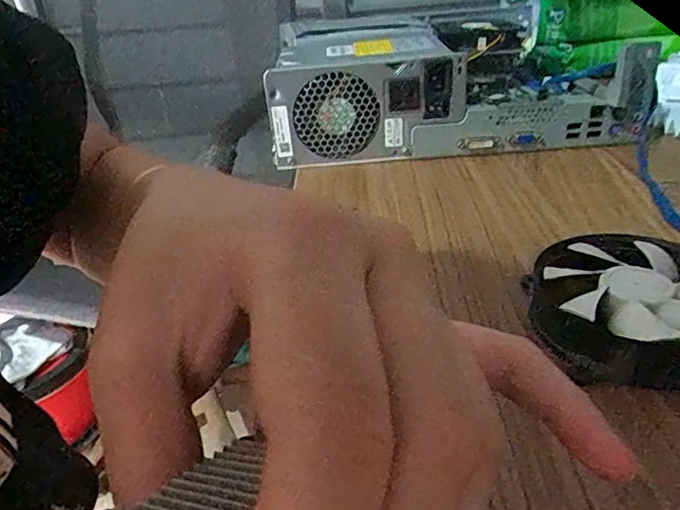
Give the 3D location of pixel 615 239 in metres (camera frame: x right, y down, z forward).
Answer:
(0.149, -0.008, 0.294)

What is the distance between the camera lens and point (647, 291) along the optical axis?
0.255 meters

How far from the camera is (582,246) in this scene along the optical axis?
29.1 centimetres

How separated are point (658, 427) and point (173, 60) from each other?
1177mm

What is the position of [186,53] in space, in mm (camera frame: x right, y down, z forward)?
(-325, -425, 1147)

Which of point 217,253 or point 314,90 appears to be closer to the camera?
point 217,253

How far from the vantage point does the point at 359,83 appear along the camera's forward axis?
44.9cm

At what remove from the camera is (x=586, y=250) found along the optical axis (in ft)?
0.951

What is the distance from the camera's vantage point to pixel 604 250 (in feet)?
0.946

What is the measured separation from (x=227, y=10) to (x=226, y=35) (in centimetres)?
5.5

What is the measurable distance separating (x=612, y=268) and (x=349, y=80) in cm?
26.3

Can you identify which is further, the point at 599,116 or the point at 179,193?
the point at 599,116

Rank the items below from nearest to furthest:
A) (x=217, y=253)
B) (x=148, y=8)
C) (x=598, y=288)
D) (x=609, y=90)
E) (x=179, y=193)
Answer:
(x=217, y=253) < (x=179, y=193) < (x=598, y=288) < (x=609, y=90) < (x=148, y=8)

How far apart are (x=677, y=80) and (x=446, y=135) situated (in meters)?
0.267

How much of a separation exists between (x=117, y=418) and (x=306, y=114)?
38.7cm

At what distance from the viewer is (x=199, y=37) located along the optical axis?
3.661 feet

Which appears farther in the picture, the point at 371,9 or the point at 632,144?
the point at 371,9

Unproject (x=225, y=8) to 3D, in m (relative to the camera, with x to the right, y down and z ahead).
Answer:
(-0.221, -0.478, 1.052)

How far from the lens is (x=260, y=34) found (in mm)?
1046

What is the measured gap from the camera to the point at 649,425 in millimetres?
210

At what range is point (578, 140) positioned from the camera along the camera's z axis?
18.58 inches

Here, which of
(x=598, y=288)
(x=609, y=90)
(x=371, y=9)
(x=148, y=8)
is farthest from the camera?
(x=371, y=9)

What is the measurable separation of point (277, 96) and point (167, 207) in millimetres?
345
